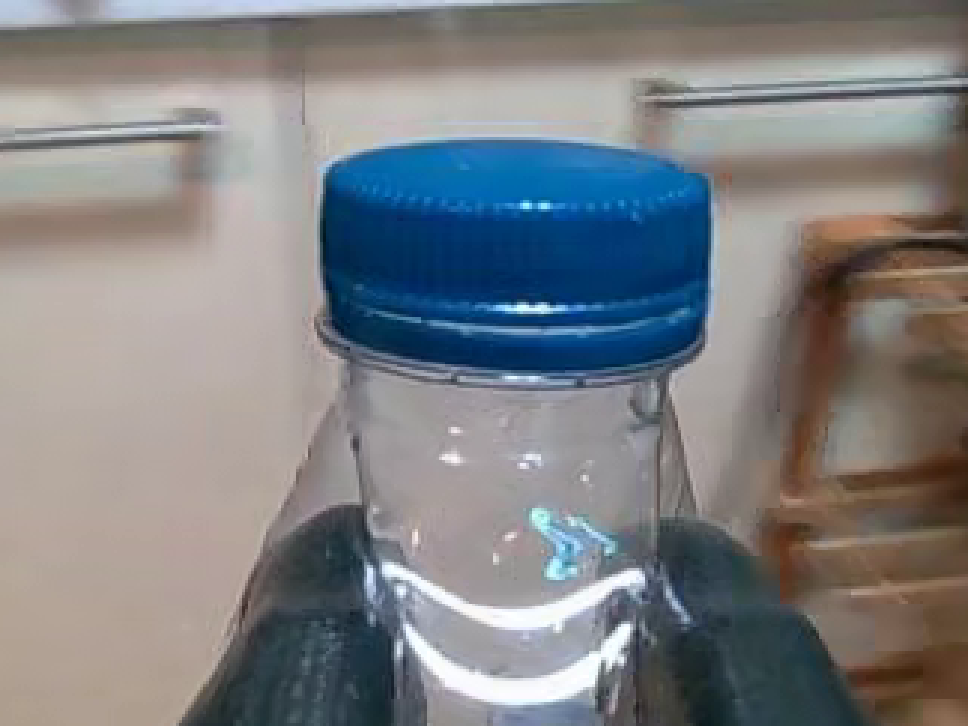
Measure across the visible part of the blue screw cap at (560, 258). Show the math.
Actual size ~ 2.6 cm
Opposite edges: (321, 258), (709, 258)
Size in the image = 709 - 321 = 388 px
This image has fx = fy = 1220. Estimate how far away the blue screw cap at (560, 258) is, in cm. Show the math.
Depth = focal length * actual size / size in the image = 1220 * 2.6 / 388 = 8.2 cm
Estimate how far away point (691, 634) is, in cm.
7.7
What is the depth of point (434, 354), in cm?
7.9
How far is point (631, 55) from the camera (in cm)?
63.9
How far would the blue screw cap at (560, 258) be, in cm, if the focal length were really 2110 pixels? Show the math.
Depth = focal length * actual size / size in the image = 2110 * 2.6 / 388 = 14.1 cm
